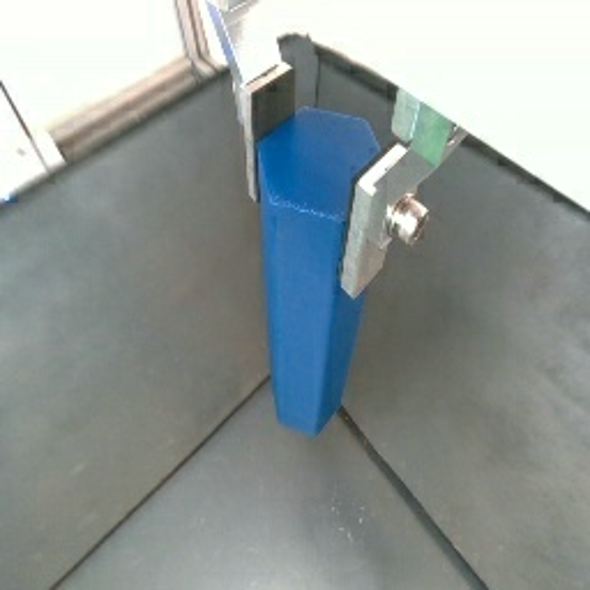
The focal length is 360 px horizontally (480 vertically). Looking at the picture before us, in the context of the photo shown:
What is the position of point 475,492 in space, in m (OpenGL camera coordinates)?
(0.141, -0.110, -0.268)

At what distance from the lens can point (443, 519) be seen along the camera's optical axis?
0.28 meters

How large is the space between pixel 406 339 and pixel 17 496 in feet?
1.06

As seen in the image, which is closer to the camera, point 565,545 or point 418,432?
point 565,545

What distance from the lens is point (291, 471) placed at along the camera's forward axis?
12.78 inches

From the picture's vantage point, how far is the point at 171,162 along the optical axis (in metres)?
0.32

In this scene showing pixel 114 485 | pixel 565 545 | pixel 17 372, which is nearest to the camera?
pixel 565 545

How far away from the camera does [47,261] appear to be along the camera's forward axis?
282mm

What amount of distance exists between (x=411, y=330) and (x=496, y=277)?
7.1 centimetres

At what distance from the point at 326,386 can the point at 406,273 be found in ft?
0.50

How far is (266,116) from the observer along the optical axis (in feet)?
0.46

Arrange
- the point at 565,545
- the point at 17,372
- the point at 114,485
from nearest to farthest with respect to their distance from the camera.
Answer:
1. the point at 565,545
2. the point at 17,372
3. the point at 114,485

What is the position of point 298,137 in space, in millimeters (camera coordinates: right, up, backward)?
(4, 47, -142)

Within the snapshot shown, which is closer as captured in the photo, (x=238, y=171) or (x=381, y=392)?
(x=381, y=392)

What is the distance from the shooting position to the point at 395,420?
0.31 metres

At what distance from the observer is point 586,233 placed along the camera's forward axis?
237 millimetres

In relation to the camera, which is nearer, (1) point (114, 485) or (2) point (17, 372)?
(2) point (17, 372)

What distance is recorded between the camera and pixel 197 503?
1.044 feet

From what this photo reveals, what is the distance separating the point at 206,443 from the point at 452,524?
218 mm

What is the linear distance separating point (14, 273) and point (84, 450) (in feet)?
0.39

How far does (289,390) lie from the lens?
20.4cm

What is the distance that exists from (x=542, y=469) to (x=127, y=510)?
325 millimetres

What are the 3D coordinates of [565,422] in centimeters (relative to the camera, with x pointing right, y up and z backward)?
(18.6, -6.3, -23.9)
